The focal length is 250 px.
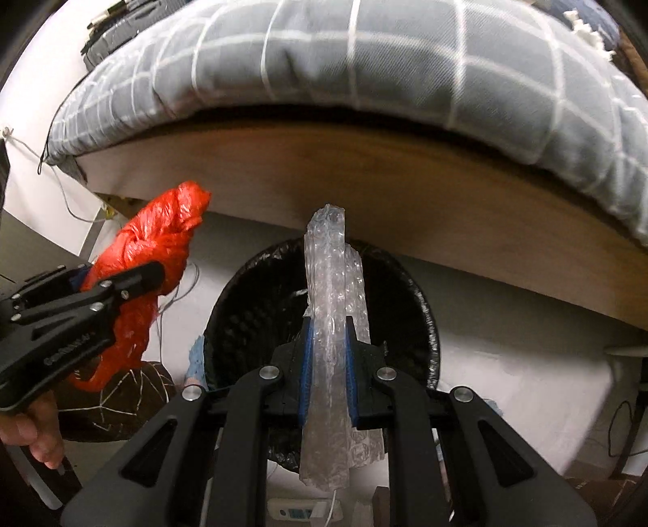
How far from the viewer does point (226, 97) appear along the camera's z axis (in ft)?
0.380

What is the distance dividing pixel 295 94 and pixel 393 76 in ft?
0.177

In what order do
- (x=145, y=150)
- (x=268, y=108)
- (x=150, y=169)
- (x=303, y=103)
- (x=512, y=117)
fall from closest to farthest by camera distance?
(x=512, y=117) → (x=303, y=103) → (x=268, y=108) → (x=145, y=150) → (x=150, y=169)

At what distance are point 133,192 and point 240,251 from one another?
12.21 inches

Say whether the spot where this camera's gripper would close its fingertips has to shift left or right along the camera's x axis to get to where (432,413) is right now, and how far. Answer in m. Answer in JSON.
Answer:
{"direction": "right", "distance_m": 0.031}

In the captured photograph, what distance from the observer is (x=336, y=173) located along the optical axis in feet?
0.620

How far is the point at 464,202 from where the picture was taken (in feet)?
0.543

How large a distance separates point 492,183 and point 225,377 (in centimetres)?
35.7

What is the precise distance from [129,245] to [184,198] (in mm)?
58

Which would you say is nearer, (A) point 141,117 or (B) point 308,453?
(B) point 308,453

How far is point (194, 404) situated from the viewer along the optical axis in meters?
0.057

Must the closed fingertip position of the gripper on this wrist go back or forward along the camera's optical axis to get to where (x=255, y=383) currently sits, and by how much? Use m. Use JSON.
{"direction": "back", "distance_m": 0.060}

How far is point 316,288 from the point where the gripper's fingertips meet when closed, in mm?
25

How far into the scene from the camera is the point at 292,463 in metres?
0.211

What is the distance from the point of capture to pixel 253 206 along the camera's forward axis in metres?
0.295

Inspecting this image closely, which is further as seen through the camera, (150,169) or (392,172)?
(150,169)

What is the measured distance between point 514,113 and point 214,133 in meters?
0.211

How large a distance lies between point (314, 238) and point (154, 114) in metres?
0.165

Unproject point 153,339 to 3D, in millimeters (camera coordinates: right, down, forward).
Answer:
(-499, 213, 556)

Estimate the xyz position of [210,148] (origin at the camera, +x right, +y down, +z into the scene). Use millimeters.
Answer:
(-111, -108, 196)

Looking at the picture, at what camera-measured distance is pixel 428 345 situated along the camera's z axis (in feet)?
0.808

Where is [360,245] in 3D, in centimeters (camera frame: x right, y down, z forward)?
(3.6, -2.2, 28.8)

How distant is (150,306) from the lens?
0.456 ft

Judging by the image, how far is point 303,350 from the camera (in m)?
0.090

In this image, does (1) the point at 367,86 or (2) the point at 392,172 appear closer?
(1) the point at 367,86

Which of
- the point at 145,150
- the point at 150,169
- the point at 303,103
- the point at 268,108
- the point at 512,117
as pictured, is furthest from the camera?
the point at 150,169

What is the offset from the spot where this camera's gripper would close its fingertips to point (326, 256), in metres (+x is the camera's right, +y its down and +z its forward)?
(-0.003, -0.041, 0.009)
